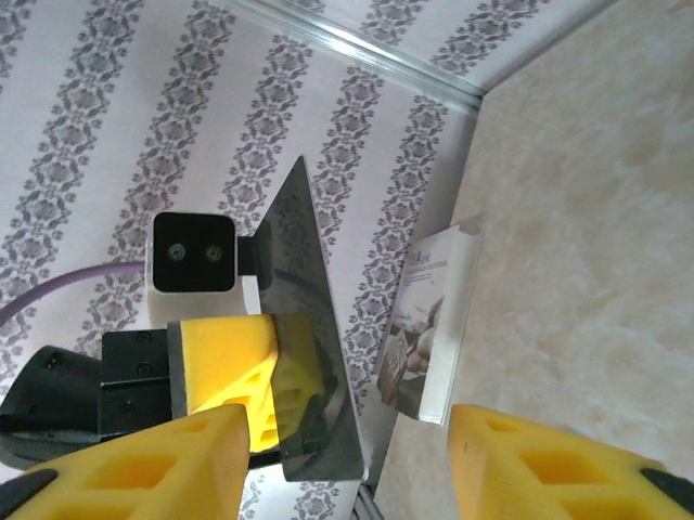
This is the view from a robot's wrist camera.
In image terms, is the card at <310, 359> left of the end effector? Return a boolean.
true
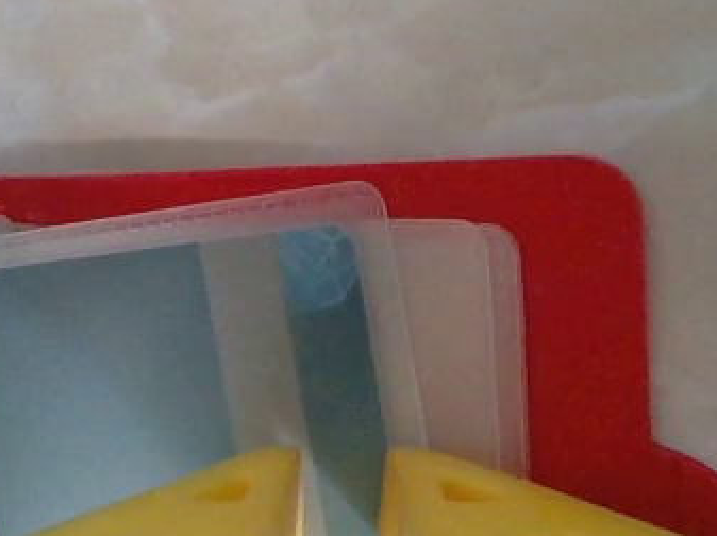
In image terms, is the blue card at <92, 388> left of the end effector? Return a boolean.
true
